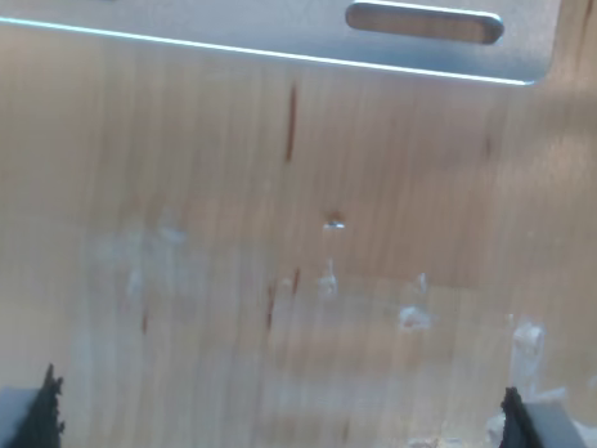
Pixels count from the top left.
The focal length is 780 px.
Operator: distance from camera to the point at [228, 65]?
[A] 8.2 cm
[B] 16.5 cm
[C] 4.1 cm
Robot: [B]
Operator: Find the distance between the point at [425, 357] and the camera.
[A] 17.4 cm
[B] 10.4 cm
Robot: [A]
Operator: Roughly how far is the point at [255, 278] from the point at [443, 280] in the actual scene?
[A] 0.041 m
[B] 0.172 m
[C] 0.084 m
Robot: [A]
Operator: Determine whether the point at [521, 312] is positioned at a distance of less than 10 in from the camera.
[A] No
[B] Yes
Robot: [B]
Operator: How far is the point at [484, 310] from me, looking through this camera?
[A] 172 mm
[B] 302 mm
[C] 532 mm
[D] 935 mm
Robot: [A]
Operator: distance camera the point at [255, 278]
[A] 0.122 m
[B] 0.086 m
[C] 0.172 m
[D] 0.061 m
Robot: [C]
